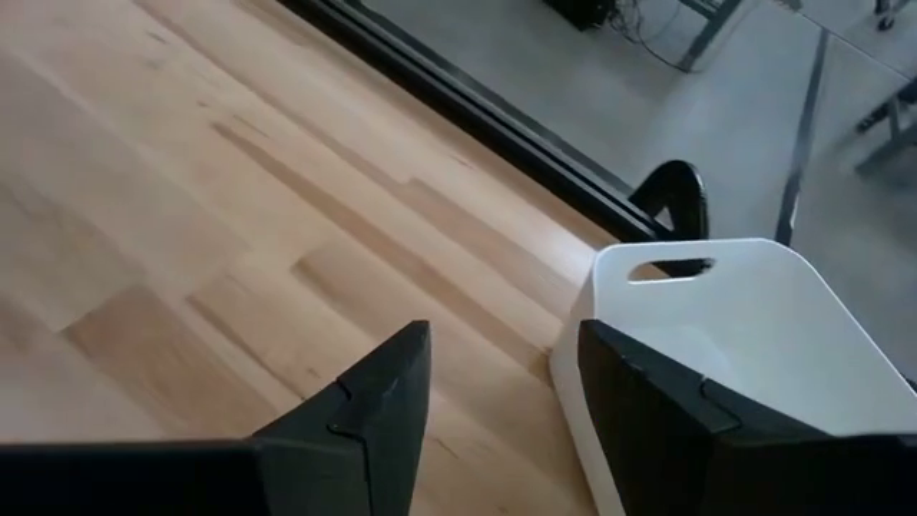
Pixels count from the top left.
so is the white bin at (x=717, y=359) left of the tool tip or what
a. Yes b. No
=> b. No
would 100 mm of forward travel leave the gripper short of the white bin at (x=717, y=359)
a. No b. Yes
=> b. Yes
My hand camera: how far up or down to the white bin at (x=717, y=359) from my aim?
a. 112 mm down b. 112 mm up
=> a. 112 mm down
